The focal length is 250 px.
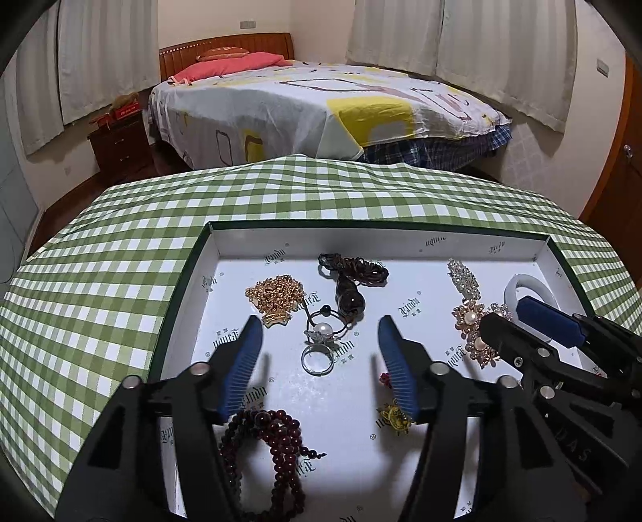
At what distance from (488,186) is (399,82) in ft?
2.385

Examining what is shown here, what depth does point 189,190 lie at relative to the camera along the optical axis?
9.88 inches

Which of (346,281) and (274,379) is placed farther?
(346,281)

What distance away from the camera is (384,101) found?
1.222 ft

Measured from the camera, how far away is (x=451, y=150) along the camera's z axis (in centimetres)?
63.4

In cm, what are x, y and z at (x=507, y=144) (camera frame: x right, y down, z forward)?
(115.2, -70.8, 107.4)

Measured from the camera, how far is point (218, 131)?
0.584 m

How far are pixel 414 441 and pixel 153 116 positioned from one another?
223.0 cm

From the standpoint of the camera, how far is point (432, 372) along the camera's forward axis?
0.070 meters

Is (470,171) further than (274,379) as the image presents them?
Yes

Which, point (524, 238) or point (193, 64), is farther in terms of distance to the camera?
point (193, 64)

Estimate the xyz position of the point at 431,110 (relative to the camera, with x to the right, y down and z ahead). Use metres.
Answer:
(0.259, -0.351, 0.463)

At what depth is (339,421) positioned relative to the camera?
0.110 m

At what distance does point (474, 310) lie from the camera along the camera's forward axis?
0.514 feet

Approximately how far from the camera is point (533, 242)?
0.580 ft

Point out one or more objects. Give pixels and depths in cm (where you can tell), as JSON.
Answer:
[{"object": "tray", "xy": [209, 257], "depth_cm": 16.4}, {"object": "bench", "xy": [100, 281]}, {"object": "bed", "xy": [321, 100], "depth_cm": 32.7}]

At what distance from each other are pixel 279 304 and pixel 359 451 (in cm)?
10.4

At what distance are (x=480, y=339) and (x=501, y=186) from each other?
0.366 metres
